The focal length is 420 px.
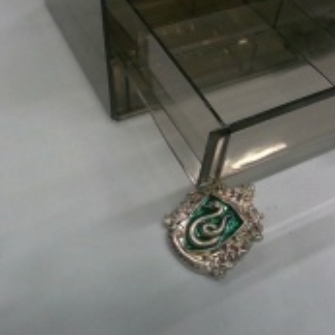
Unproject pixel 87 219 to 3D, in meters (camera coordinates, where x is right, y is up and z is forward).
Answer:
(-0.033, -0.022, 0.175)

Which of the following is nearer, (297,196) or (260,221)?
(260,221)

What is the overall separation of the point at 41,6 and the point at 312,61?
0.181m

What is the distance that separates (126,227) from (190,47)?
92 mm

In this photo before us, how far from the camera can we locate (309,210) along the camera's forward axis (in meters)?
0.183

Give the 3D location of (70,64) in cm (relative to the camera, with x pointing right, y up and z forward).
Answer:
(-5.7, 6.0, 24.0)

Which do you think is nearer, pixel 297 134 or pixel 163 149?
pixel 297 134

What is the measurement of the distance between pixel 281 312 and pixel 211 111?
78mm

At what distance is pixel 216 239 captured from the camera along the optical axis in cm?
16.4

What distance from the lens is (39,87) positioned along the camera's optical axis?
226mm

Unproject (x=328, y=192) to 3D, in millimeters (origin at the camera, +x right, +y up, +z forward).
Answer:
(70, -11, 189)

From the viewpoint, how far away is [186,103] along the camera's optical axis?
142 mm

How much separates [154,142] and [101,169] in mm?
30

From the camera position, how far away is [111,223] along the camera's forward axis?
175 millimetres

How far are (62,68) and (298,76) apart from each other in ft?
0.442

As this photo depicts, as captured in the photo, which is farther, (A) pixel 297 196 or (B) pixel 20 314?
(A) pixel 297 196

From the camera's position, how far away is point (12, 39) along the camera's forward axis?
0.834 ft

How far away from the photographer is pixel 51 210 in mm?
178

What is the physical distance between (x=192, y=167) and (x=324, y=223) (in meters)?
0.067

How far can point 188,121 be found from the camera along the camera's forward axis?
144 millimetres

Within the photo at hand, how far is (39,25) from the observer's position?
264 millimetres

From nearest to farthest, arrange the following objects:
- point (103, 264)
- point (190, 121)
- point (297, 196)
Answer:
point (190, 121), point (103, 264), point (297, 196)

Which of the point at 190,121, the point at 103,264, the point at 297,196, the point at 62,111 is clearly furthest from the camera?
the point at 62,111
